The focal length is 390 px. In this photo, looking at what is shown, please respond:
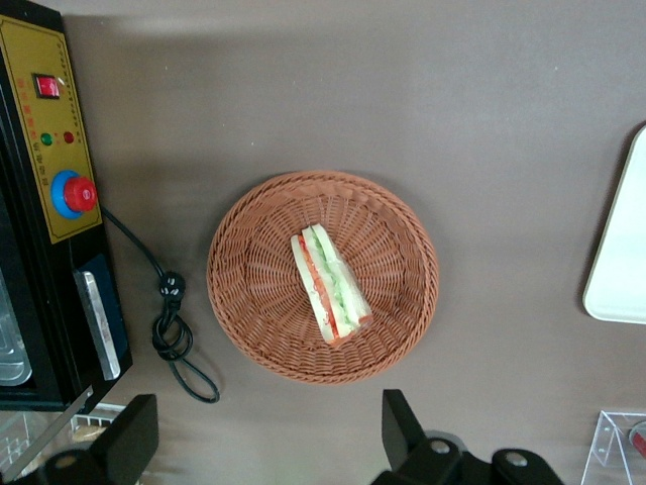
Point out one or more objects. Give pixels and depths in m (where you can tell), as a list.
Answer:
- basket (403,304): 0.529 m
- looped cable (172,322)
- red button (81,194): 0.476 m
- sandwich (331,285): 0.458 m

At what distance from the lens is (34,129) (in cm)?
41.6

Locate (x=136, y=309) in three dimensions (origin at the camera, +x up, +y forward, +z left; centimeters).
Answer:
(-9.4, 58.9, 28.6)

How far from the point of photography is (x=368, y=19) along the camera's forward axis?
448 mm

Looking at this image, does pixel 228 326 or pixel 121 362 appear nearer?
pixel 228 326

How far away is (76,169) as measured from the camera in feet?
1.58

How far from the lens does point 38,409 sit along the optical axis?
47.6cm

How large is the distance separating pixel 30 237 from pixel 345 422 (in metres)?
0.50

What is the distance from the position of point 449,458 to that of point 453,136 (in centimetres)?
44.2

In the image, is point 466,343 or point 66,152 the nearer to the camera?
point 66,152

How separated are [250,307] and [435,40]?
411 mm

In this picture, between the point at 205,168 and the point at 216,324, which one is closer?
the point at 205,168

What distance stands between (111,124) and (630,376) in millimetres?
801

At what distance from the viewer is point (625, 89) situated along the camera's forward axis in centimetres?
45.1

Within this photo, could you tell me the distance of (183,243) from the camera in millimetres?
550

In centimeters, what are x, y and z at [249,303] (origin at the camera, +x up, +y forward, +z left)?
(-7.9, 55.3, 10.7)

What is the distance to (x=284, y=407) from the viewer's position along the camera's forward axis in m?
0.63

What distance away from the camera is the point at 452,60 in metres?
0.46
